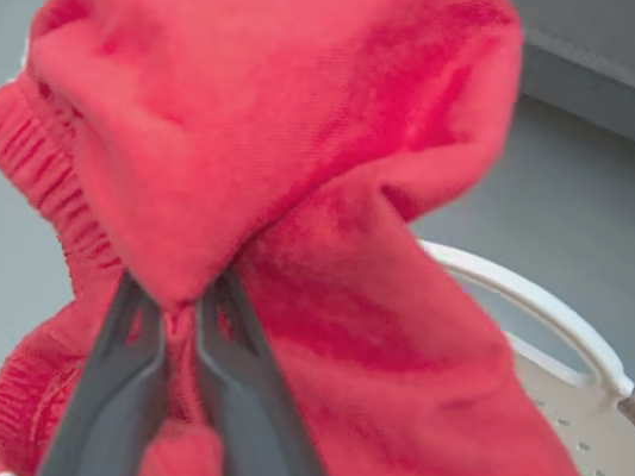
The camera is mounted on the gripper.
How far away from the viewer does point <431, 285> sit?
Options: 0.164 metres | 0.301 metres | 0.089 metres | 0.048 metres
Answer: 0.089 metres
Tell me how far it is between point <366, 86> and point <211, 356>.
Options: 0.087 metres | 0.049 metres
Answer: 0.049 metres
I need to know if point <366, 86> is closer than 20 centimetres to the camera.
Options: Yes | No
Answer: Yes
